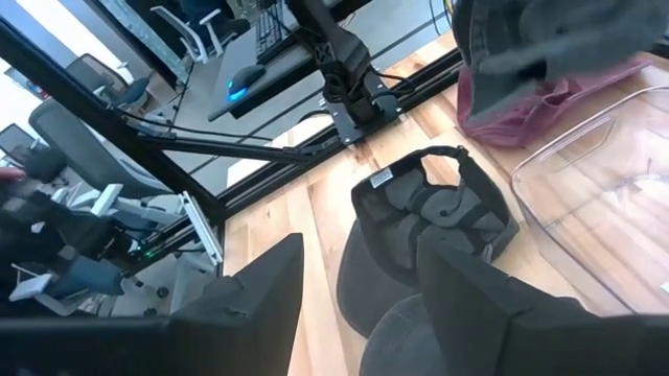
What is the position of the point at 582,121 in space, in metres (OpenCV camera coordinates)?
(0.328, -0.091, 0.439)

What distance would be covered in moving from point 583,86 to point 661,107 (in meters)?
0.083

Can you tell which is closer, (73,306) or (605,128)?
(605,128)

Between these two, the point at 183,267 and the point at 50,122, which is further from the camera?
the point at 183,267

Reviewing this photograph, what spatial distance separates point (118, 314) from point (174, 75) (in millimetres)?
3819

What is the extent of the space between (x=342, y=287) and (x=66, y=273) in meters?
2.061

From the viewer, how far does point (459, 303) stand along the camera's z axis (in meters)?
0.079

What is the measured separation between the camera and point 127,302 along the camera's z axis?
2261 mm

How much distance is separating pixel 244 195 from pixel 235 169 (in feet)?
0.404

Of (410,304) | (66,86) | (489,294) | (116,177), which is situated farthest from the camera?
(116,177)

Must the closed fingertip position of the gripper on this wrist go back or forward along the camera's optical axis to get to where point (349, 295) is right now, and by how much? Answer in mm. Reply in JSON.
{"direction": "forward", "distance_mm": 292}

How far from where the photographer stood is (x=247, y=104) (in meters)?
0.956

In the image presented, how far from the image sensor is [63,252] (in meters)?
2.000

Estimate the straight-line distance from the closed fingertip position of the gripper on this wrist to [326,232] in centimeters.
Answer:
44.2

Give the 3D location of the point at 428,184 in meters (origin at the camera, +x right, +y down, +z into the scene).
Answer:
(0.135, -0.009, 0.477)

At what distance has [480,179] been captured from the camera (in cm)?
41.1

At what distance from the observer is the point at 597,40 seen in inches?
9.30

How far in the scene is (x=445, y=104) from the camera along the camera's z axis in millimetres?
595

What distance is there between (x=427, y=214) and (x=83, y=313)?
252.6 cm

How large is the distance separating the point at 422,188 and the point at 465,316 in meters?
0.404

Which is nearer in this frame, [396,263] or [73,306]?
[396,263]

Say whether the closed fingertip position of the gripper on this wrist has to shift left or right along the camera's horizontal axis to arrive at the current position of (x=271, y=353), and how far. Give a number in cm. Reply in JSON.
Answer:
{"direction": "left", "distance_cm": 2.2}

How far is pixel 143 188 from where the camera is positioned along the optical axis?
155.3 centimetres

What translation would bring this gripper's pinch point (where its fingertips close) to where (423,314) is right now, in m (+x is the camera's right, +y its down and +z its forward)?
(0.083, 0.107, 0.233)

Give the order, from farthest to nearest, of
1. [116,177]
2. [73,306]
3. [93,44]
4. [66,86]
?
1. [93,44]
2. [73,306]
3. [116,177]
4. [66,86]

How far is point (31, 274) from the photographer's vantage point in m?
1.849

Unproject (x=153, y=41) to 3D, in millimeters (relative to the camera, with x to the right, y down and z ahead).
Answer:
(-2430, -2036, 4570)
